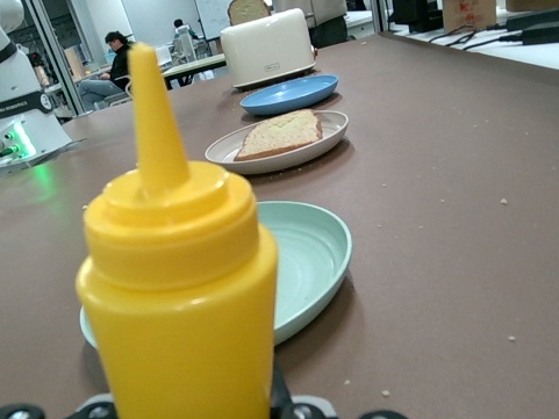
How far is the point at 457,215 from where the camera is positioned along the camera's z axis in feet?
1.182

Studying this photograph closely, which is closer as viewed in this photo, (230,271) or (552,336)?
(230,271)

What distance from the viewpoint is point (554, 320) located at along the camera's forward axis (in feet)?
0.787

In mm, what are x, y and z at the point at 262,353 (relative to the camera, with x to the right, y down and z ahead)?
(-4, 30, 92)

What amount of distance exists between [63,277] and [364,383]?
1.041 ft

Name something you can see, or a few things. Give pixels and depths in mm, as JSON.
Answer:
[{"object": "squeeze bottle", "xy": [181, 317], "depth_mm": 76}]

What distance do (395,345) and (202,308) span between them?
196 millimetres

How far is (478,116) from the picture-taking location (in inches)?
22.28

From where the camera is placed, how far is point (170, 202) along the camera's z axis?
0.074 metres

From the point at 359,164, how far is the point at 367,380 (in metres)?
0.318

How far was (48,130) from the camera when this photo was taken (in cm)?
104.7

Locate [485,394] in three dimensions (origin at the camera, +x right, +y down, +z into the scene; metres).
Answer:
(0.093, 0.084, 0.208)

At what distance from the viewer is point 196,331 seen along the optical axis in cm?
7.8

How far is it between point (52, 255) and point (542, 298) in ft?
1.485

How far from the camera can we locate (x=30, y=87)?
3.334 ft

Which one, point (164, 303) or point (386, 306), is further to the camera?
point (386, 306)

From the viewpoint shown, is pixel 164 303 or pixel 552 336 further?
pixel 552 336

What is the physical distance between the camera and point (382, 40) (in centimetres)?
147.2
